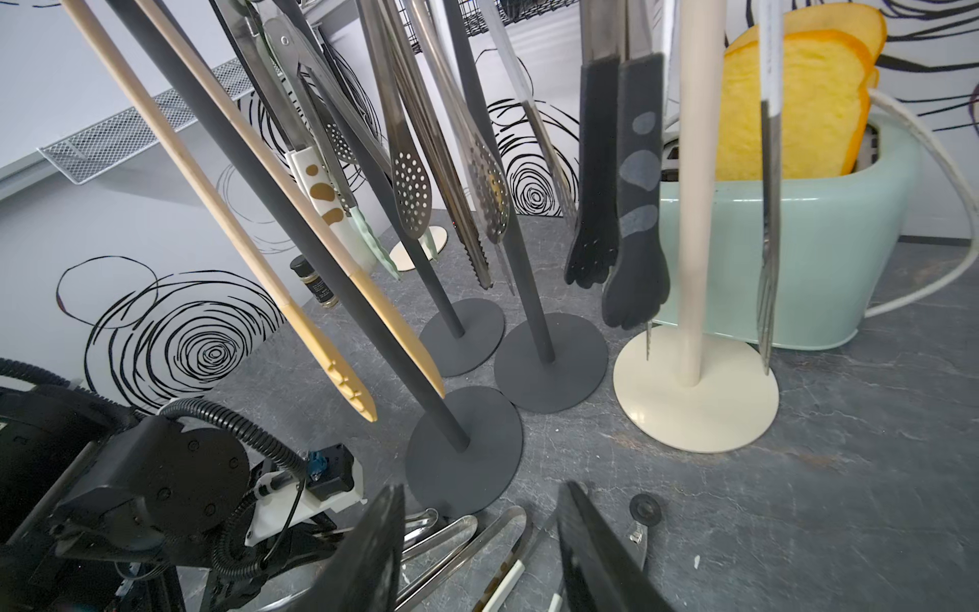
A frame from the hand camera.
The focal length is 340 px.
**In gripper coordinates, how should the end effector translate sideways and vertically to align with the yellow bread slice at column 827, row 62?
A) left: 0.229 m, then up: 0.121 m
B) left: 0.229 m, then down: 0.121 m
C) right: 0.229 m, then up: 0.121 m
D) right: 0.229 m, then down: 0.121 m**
C)

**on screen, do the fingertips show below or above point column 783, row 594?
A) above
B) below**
A)

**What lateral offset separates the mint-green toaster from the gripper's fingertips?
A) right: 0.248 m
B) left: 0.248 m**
A)

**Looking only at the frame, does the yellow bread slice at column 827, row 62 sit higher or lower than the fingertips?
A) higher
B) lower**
A)

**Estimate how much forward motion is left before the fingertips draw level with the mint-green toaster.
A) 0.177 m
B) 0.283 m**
A)

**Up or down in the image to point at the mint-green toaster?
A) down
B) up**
B)

